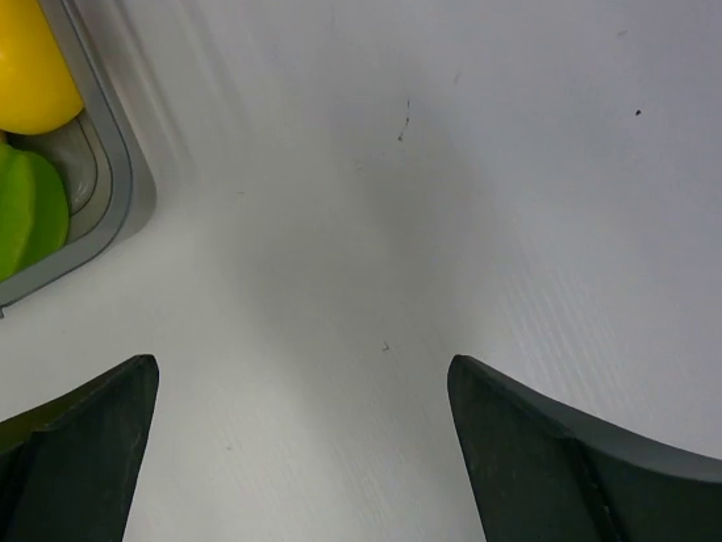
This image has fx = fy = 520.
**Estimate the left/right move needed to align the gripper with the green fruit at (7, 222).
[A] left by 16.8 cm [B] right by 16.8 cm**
[A]

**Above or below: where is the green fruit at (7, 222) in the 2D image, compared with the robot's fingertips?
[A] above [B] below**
[A]

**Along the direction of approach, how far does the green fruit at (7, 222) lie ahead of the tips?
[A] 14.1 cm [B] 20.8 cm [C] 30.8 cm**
[A]

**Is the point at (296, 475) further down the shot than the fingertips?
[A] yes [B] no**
[A]

